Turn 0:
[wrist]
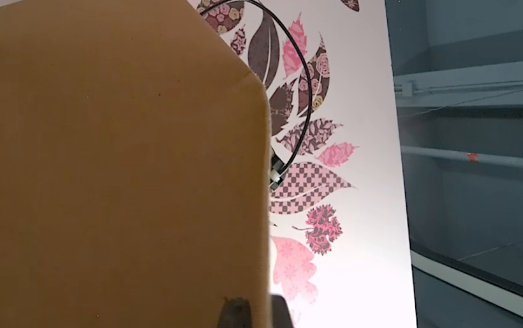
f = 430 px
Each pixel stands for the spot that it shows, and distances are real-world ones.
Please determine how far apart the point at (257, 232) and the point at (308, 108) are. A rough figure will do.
approximately 28 in
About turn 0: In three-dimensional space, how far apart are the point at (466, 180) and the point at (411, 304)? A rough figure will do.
approximately 98 in
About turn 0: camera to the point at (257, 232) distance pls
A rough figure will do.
approximately 5 in
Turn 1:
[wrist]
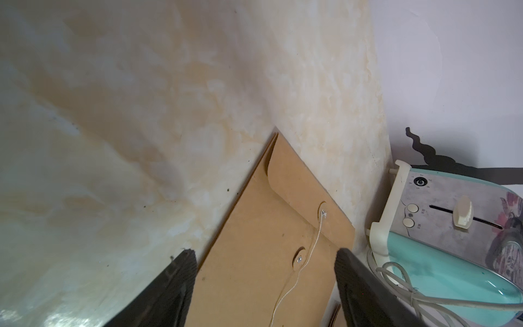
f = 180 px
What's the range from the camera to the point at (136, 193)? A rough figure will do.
approximately 4 in
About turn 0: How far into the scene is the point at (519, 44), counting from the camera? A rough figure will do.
approximately 103 in
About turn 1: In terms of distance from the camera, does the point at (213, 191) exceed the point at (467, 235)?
no
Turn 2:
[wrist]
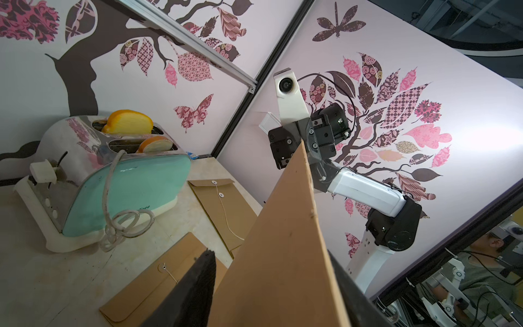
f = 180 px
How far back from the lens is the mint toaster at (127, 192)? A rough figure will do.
approximately 14 in
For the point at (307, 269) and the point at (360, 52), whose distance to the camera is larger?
the point at (360, 52)
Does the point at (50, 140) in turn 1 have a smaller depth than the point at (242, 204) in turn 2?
yes
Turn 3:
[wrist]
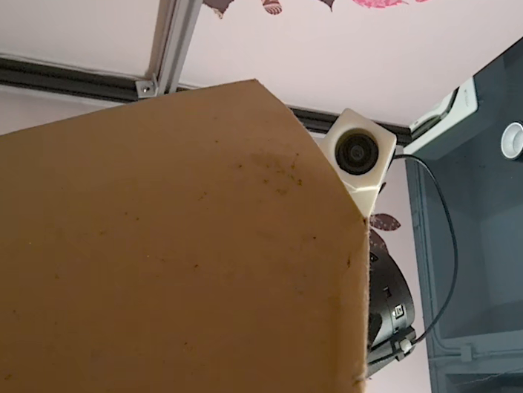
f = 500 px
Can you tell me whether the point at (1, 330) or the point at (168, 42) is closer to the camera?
the point at (1, 330)
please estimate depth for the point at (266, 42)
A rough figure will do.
approximately 32 in
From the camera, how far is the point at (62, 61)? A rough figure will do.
approximately 34 in
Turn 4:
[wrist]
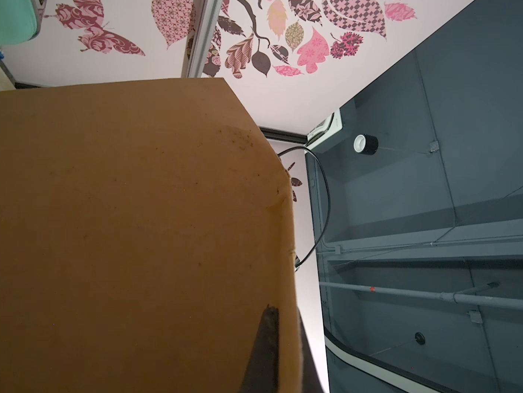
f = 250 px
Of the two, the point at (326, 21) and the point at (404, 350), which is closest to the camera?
the point at (326, 21)
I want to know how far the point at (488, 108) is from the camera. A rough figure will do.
approximately 81 in
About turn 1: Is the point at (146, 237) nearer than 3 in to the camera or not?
no
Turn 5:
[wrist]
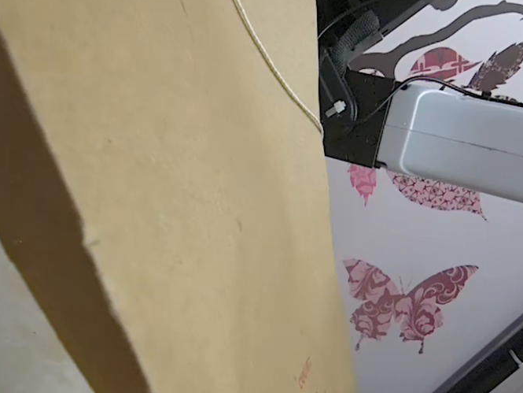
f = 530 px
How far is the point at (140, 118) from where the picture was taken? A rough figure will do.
approximately 3 in
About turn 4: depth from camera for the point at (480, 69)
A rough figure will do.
approximately 83 in
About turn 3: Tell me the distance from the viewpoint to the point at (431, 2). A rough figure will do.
approximately 28 in
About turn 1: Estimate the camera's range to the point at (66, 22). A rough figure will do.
approximately 3 in
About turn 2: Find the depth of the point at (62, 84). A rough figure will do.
approximately 15 in
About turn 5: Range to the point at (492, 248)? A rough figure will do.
approximately 28 in
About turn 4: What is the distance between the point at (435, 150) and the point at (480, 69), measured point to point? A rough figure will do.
approximately 30 in
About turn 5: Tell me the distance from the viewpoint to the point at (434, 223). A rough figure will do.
approximately 27 in
